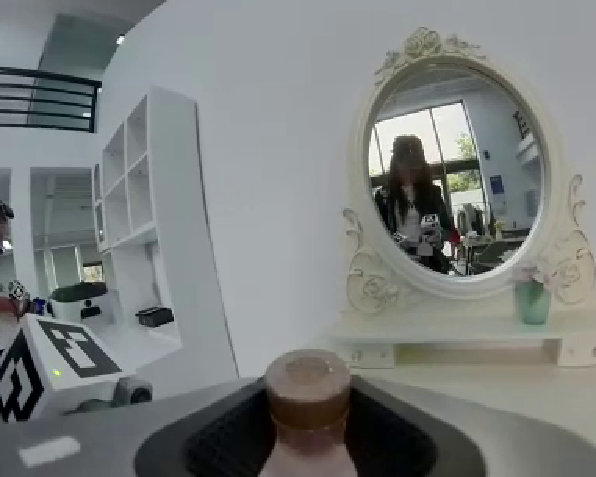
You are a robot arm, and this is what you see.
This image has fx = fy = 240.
brown cap in view	Yes
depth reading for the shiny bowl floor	Not visible
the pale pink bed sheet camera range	Not in this picture
